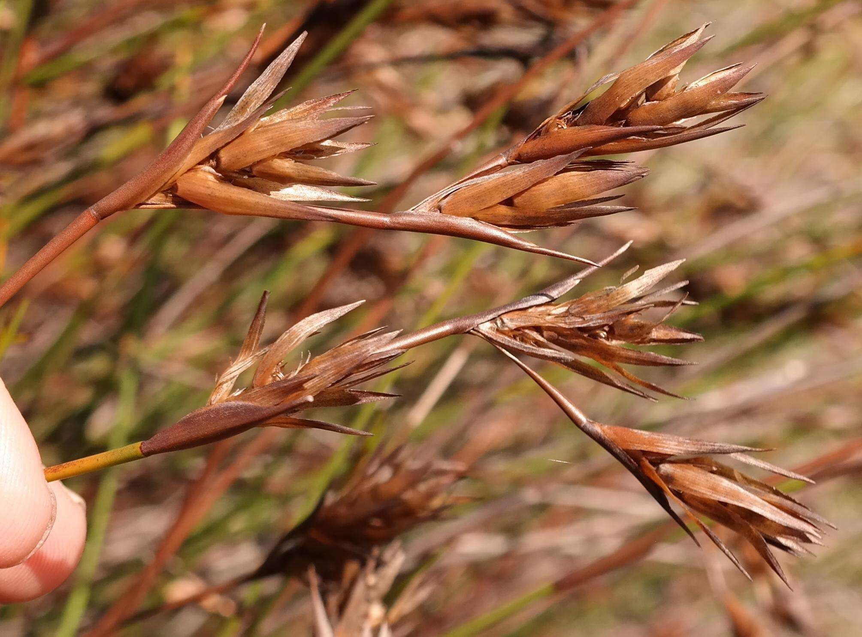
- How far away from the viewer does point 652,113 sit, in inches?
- 3.1 in
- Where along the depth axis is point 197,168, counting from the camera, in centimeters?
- 7.7 cm
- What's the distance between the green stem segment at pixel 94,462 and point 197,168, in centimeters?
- 2.4 cm
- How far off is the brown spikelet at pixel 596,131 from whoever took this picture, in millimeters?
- 77 mm
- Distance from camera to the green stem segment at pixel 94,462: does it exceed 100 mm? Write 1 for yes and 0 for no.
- 0
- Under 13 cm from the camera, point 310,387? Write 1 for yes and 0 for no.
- 1
